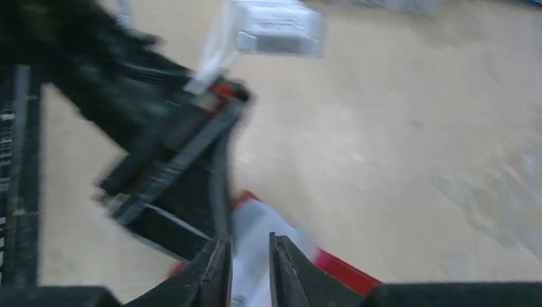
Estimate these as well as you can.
Q1. From the camera, how far is the point at x=133, y=263? Roughly is fine.
A1. 325 millimetres

Q2. How much distance separates the camera from the point at x=133, y=255? Roughly is fine.
A2. 328 millimetres

Q3. Say which is nearer to the lens: the point at x=169, y=42 or the point at x=236, y=273.
A3. the point at x=236, y=273

Q4. Using depth, how far is the point at x=133, y=255 from the point at x=236, y=273? Roughly is fine.
A4. 97 millimetres

Q5. Along the viewing direction, how far away is the point at x=37, y=2? Roughly is fine.
A5. 141 millimetres

Q6. Which lies at a shorter distance from the camera: the point at x=292, y=270 or the point at x=366, y=30?
A6. the point at x=292, y=270

Q7. What is the true 3D distance from the point at x=169, y=42 to the point at x=133, y=263? Roughly is fine.
A7. 237 millimetres

